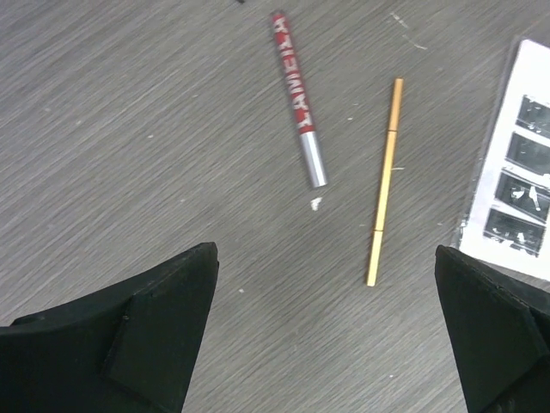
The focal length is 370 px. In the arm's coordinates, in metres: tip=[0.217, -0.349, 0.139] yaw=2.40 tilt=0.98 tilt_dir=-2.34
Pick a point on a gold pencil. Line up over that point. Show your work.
Gold pencil: at (388, 159)
Where the gripper would land: (321, 251)
Offset right in the image ≈ 0.049 m
Offset up in the image ≈ 0.067 m
Image right, in the arm's axes = (cos(yaw), sin(yaw)) = (cos(2.40), sin(2.40)) = (-0.737, 0.675)
Image up, in the arm's axes = (-sin(yaw), cos(yaw)) = (-0.675, -0.737)
Move = offset right × image right + offset up × image up = 0.049 × (-0.737, 0.675) + 0.067 × (-0.675, -0.737) = (-0.081, -0.016) m
Goal = tip + move = (0.217, -0.349) + (-0.081, -0.016) = (0.136, -0.365) m
Length of the move = √((-0.081)² + (-0.016)²) = 0.083 m
Already lined up (within 0.02 m)? 0.083 ≥ 0.02, so no
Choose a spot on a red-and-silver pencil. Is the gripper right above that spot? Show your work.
Red-and-silver pencil: at (282, 30)
Where the gripper would land: (321, 251)
Offset right in the image ≈ -0.029 m
Offset up in the image ≈ 0.158 m
Image right, in the arm's axes = (cos(yaw), sin(yaw)) = (cos(2.40), sin(2.40)) = (-0.737, 0.675)
Image up, in the arm's axes = (-sin(yaw), cos(yaw)) = (-0.675, -0.737)
Move = offset right × image right + offset up × image up = -0.029 × (-0.737, 0.675) + 0.158 × (-0.675, -0.737) = (-0.085, -0.136) m
Goal = tip + move = (0.217, -0.349) + (-0.085, -0.136) = (0.132, -0.485) m
Length of the move = √((-0.085)² + (-0.136)²) = 0.160 m
Lined up (within 0.02 m)? 0.160 ≥ 0.02, so no
